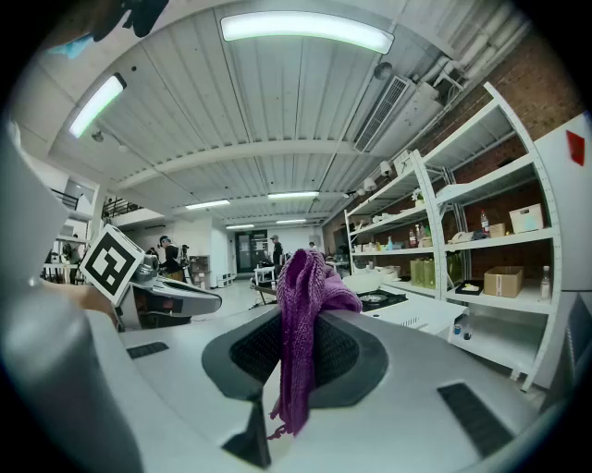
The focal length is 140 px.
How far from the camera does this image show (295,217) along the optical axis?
5.567 m

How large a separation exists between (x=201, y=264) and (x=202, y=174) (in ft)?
11.817

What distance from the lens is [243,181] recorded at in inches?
123.05

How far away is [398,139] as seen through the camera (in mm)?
1551

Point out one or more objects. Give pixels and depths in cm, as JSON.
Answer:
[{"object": "stove", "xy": [393, 302], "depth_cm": 45.4}, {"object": "cloth", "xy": [302, 324], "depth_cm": 8.5}]

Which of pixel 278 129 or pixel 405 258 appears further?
pixel 405 258

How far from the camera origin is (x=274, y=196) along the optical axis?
320.1 cm

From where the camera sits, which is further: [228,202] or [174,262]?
[228,202]

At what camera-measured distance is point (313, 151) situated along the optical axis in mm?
2065

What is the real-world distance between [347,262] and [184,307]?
4151 mm

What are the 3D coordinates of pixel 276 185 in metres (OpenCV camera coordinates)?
(-0.517, -1.359, 3.464)

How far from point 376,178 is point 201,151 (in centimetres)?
347.6

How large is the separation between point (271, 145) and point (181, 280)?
124.89 inches

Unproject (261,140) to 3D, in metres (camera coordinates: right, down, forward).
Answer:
(-0.572, -1.596, 2.000)

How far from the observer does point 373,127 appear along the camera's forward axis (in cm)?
145.7

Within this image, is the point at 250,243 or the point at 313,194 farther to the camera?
the point at 250,243

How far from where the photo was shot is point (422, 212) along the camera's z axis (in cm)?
125.5

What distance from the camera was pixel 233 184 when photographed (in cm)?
317.3
